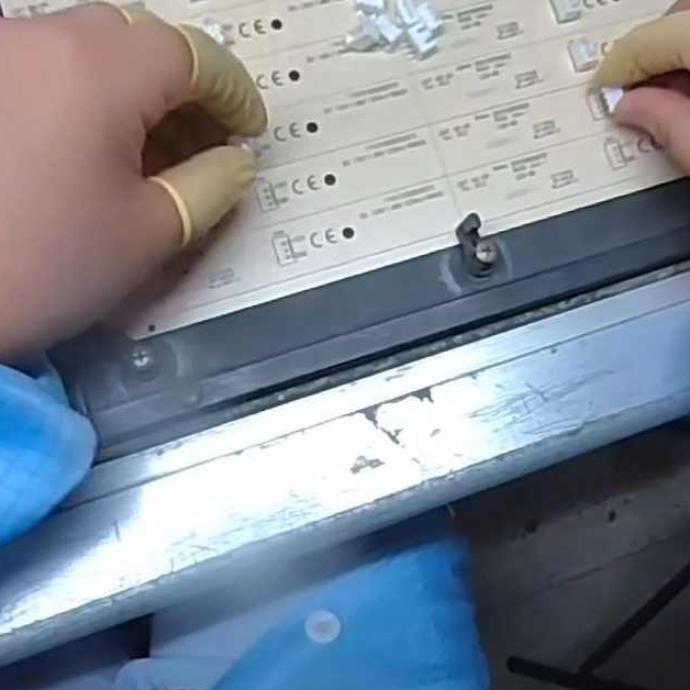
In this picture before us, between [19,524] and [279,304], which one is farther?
[279,304]

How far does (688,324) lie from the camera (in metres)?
0.278

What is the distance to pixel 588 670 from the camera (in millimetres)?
875

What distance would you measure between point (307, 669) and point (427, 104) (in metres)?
0.289

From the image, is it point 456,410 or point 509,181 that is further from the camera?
point 509,181

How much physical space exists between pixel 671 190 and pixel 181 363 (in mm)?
187

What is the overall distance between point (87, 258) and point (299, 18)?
14.2cm

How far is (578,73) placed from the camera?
30.3 cm

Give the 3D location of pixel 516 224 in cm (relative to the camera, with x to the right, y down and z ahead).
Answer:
(6.2, -4.3, 29.1)

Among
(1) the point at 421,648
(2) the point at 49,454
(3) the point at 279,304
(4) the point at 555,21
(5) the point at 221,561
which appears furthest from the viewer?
(1) the point at 421,648

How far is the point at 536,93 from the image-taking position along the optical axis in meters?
0.301

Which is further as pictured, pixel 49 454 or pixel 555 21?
pixel 555 21

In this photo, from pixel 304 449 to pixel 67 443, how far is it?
8.7 cm

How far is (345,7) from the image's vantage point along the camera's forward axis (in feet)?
0.973

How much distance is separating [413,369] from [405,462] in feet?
0.106

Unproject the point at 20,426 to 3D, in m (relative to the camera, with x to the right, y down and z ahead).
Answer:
(-0.073, 0.019, 0.180)

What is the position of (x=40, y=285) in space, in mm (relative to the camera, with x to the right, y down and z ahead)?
(-74, -14, 197)

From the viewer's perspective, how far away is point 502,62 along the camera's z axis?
0.991ft

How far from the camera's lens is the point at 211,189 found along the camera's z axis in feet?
0.770

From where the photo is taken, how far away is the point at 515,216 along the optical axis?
11.47 inches

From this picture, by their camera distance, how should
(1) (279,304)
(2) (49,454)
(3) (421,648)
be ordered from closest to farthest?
(2) (49,454), (1) (279,304), (3) (421,648)

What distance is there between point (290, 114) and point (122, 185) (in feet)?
0.336

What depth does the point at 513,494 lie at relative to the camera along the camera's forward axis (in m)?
1.045
